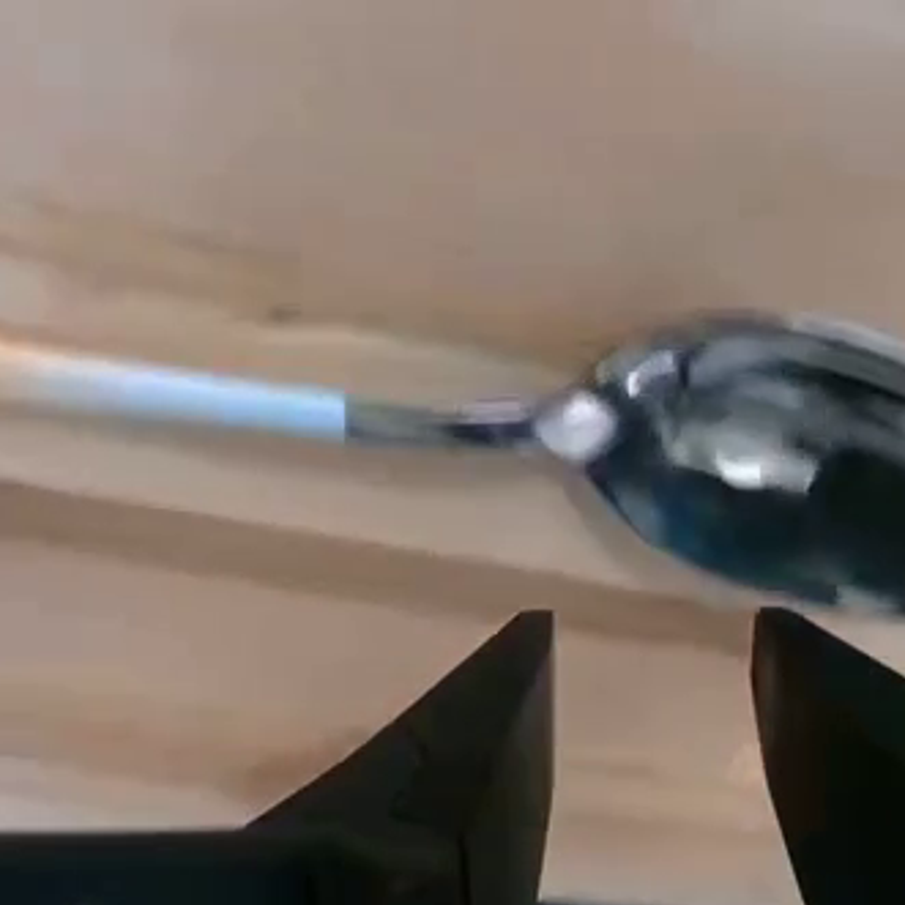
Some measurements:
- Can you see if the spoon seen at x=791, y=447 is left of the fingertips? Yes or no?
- no
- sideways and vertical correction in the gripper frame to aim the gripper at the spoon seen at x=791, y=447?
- right: 1.7 centimeters; up: 2.0 centimeters
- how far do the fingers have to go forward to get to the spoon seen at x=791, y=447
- 1.6 centimeters
